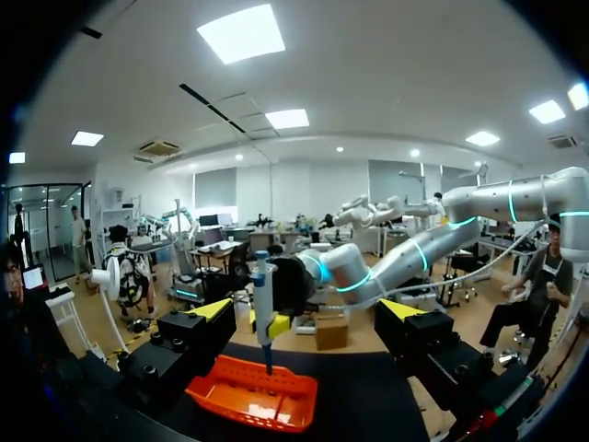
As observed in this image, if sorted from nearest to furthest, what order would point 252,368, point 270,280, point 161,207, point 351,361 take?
point 270,280
point 252,368
point 351,361
point 161,207

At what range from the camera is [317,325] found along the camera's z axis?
1.458m

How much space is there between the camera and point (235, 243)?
256.8cm

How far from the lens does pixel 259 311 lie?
0.815 feet

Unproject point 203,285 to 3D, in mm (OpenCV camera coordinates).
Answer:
(-1321, 736, 2284)

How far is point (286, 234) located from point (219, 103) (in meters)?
2.725

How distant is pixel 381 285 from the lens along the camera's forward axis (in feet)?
1.458

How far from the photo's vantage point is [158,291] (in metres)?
2.458

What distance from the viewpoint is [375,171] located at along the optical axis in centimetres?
475.9

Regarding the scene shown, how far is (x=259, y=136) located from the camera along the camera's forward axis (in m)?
3.363

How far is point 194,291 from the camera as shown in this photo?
2148 millimetres

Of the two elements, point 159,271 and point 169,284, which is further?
point 159,271

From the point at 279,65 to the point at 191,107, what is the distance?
1.304 m

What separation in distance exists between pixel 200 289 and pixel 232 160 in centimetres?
337.7

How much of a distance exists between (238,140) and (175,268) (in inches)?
115.33

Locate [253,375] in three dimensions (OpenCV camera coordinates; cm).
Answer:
(-12.5, 36.3, 38.1)

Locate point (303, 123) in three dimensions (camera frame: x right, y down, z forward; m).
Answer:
(-0.003, -1.704, 2.795)

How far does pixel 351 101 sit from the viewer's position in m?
2.111

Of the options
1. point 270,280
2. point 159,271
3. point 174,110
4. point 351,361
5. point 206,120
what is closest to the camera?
point 270,280

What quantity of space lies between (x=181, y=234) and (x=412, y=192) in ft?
17.501

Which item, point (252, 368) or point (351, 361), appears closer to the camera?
point (252, 368)

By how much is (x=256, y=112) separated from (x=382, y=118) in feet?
6.260

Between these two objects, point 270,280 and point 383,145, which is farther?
point 383,145
